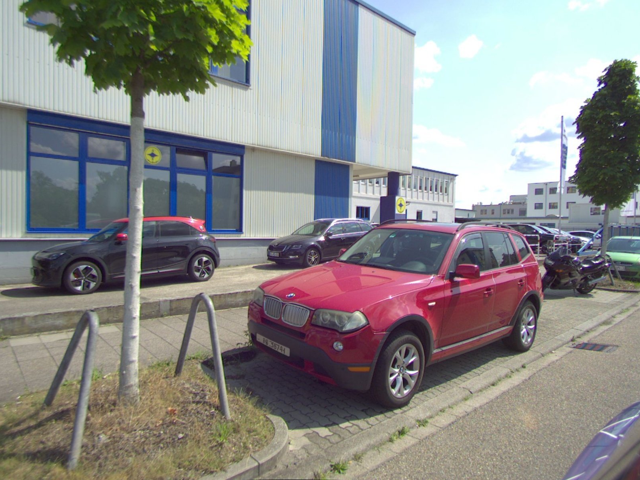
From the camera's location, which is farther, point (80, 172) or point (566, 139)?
point (566, 139)

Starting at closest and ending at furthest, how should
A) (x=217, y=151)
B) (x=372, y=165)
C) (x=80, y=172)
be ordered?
(x=80, y=172) → (x=217, y=151) → (x=372, y=165)

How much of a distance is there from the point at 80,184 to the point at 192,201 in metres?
3.19

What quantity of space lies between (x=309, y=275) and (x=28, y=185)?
8.79 meters

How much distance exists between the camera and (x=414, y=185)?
143 ft

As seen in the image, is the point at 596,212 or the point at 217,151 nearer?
the point at 217,151

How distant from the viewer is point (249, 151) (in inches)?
532

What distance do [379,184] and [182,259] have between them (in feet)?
105

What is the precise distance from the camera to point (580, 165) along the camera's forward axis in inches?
489

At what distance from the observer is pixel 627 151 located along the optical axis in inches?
452

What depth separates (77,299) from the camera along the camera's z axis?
7249 millimetres

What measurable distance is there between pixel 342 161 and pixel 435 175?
32.2m

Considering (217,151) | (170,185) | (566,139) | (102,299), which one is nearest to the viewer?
(102,299)

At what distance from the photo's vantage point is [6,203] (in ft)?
29.3

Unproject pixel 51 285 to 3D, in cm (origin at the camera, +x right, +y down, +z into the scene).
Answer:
(-538, 88, 764)

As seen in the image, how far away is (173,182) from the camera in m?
11.8

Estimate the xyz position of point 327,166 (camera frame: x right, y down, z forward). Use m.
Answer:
(0.27, -2.86, 16.06)

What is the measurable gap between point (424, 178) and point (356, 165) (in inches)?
1074

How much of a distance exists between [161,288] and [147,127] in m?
6.66

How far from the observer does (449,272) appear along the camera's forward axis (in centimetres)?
427

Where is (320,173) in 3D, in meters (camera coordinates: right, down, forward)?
(-0.01, -2.55, 15.82)

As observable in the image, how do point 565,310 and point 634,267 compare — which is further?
point 634,267

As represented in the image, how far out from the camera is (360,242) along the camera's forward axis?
17.4ft
